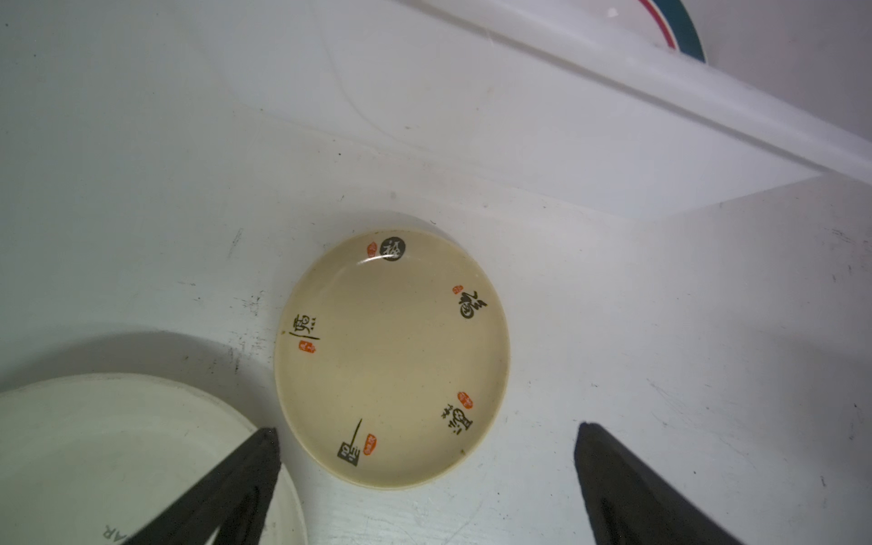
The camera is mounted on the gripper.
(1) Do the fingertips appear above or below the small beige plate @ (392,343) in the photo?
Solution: below
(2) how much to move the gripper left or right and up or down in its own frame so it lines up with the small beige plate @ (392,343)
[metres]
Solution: left: 0.026, down: 0.047
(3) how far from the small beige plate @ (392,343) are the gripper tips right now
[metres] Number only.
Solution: 0.114
